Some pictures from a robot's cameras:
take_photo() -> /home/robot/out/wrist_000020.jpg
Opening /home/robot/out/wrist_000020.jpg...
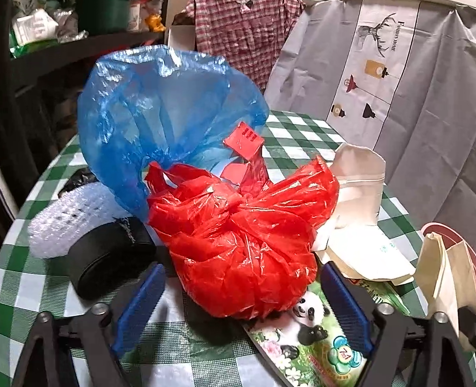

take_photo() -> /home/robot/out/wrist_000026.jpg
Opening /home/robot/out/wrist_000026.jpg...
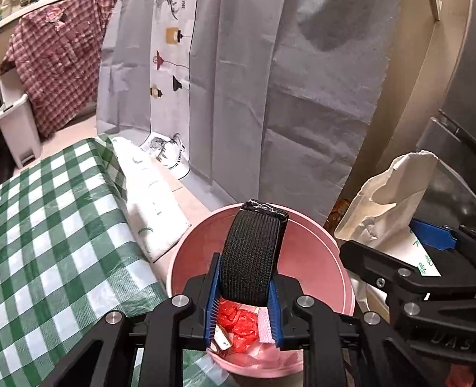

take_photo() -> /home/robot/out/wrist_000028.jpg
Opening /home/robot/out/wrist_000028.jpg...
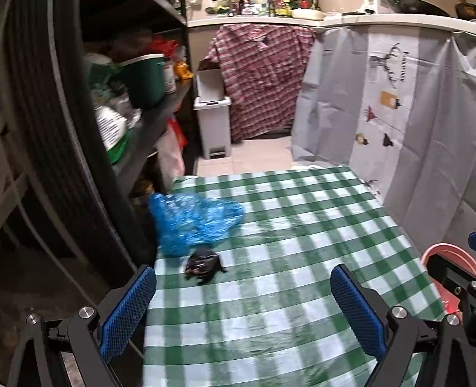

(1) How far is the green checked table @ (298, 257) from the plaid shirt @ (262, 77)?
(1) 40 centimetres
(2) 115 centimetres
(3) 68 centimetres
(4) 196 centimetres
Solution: 2
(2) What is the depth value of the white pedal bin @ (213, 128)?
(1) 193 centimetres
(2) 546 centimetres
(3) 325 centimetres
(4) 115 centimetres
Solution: 4
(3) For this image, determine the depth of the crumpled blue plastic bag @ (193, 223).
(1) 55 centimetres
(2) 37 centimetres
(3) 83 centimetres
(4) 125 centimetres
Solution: 2
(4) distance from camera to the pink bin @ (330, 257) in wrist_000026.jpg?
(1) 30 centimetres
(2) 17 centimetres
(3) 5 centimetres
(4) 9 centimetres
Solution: 1
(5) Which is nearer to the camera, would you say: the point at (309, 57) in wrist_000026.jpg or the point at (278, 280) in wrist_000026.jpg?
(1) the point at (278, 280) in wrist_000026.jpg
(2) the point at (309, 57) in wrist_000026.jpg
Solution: 1
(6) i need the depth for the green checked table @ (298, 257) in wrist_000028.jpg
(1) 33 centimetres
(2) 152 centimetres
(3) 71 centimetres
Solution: 1
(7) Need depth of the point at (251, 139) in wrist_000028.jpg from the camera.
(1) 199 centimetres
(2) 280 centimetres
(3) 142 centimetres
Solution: 3
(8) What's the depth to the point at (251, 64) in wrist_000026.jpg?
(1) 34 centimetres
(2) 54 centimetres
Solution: 1
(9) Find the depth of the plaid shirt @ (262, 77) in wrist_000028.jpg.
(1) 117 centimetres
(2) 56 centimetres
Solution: 1
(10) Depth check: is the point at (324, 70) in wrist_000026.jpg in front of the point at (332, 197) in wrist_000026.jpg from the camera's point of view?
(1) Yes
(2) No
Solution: 1
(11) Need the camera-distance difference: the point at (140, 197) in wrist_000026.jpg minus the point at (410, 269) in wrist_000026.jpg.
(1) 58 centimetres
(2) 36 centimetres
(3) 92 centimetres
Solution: 1
